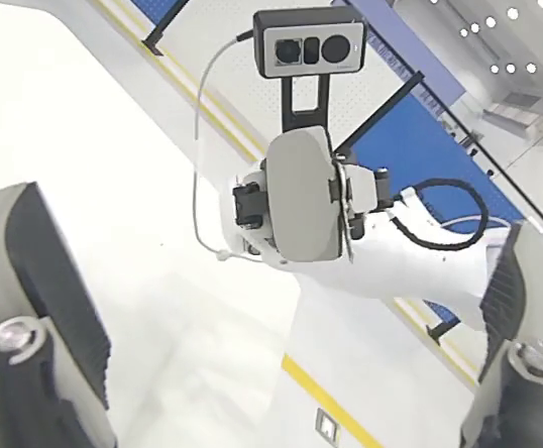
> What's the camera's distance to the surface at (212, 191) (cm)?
Depth: 78.2 cm.
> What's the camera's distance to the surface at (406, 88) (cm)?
Depth: 306.4 cm.
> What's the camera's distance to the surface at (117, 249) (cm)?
Depth: 49.9 cm.
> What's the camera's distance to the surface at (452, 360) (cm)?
Depth: 392.2 cm.
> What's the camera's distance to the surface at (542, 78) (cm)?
Depth: 627.8 cm.
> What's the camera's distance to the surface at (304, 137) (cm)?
Depth: 20.3 cm.
